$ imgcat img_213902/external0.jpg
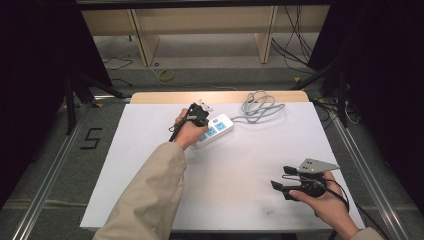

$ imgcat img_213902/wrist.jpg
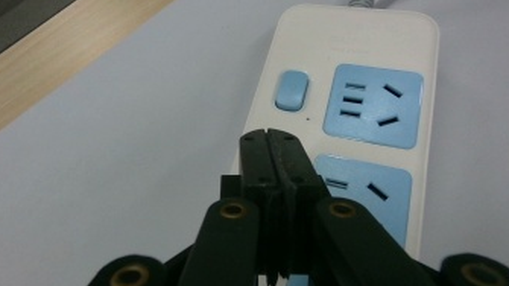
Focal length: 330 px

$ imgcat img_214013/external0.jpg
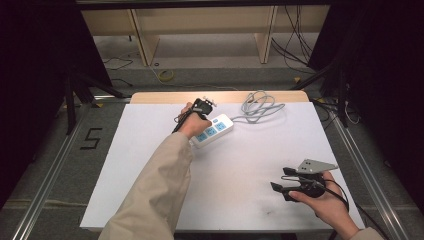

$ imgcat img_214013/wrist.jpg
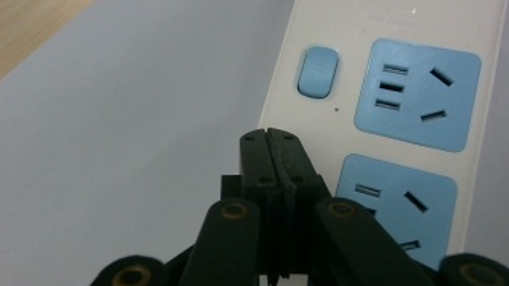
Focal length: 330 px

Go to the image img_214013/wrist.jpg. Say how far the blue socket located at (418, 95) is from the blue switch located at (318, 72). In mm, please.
34 millimeters.

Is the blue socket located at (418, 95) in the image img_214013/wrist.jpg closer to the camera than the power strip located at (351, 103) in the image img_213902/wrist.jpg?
Yes.

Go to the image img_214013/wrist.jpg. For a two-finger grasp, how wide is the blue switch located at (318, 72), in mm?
12 millimeters.

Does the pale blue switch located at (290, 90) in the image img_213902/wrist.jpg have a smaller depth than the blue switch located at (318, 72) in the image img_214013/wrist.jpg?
No.

